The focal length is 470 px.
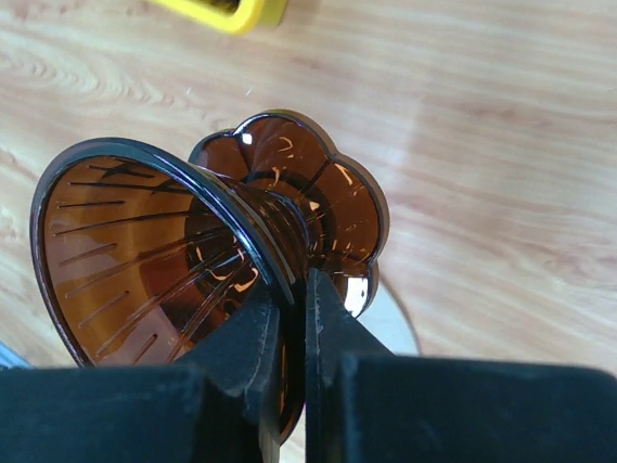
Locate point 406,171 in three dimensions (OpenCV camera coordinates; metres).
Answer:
(0.070, -0.043, 0.338)

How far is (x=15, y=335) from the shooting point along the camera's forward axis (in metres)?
0.601

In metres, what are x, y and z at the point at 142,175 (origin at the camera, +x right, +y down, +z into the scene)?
(-0.053, -0.018, 0.148)

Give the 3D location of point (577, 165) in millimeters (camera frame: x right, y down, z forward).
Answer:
(166, -41, 290)

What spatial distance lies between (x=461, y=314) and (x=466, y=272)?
0.104 ft

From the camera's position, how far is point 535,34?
28.8 cm

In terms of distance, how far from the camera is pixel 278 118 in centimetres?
17.3

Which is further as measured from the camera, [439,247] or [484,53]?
[439,247]

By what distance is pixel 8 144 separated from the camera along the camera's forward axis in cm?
54.4

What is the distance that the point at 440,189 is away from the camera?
0.329 meters

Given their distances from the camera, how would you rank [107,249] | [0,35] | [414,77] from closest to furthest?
[107,249] < [414,77] < [0,35]

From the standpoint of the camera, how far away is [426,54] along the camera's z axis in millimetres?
318

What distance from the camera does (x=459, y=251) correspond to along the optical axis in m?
0.331

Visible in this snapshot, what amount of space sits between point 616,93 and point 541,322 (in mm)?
149

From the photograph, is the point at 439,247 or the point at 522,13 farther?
the point at 439,247

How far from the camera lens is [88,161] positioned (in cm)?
13.0

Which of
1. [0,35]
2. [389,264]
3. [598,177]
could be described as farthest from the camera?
[0,35]

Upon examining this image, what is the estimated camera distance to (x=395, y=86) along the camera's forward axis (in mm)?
331

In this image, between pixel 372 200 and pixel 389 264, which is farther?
pixel 389 264

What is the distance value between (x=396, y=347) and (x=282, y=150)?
0.772ft

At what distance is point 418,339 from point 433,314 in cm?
2.4

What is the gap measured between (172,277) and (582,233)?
253mm
